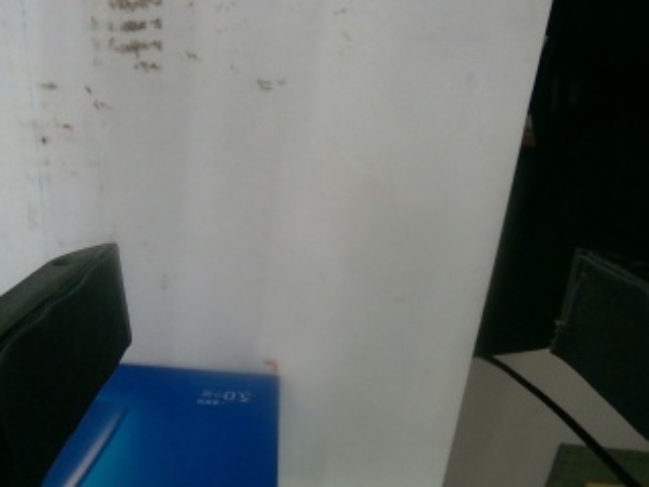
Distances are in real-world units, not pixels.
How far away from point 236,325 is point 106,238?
4.05 inches

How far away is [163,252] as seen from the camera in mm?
281

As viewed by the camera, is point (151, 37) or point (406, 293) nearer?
point (151, 37)

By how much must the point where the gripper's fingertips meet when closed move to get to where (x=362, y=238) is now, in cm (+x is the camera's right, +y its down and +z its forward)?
(2.1, -1.1, 17.8)

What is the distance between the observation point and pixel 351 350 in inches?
12.40

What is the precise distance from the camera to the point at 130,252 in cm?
27.9

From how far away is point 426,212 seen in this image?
0.955 feet

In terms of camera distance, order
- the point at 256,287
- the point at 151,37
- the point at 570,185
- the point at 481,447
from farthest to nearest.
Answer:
the point at 481,447 > the point at 570,185 > the point at 256,287 > the point at 151,37

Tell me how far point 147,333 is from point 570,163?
1.723ft

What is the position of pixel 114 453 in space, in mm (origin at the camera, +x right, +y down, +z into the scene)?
(-111, 111, 225)

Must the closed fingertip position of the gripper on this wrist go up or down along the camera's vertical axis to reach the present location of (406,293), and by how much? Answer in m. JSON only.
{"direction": "down", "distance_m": 0.026}

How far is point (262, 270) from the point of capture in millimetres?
292

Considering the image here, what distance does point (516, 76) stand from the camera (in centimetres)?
27.2

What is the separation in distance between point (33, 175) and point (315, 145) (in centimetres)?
17.5

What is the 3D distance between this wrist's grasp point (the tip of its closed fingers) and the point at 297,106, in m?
0.176

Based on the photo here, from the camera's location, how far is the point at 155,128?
0.259m

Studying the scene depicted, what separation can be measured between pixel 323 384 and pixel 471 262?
0.135 meters

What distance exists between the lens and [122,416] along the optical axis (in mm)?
251

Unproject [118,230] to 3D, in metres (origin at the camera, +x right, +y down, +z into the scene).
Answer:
(-0.132, -0.009, 0.275)

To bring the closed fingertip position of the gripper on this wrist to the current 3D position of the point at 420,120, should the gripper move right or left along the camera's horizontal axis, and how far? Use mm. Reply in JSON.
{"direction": "right", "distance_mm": 56}

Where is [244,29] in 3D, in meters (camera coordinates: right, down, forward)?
(-0.046, -0.123, 0.249)

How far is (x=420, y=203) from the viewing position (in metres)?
0.289

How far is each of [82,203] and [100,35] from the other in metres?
0.100

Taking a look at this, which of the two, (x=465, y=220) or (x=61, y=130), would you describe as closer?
(x=61, y=130)

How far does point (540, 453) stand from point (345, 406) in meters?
1.097

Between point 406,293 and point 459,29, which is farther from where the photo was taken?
point 406,293

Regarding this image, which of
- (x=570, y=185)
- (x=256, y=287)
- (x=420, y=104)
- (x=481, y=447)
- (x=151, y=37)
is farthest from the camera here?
(x=481, y=447)
